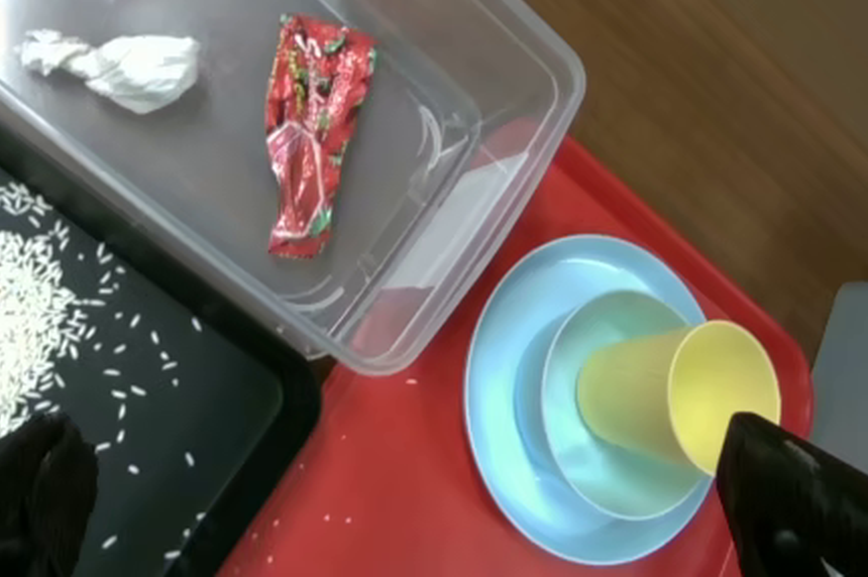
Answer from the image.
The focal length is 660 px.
Is the width of the red wrapper above 2.5 inches? No.
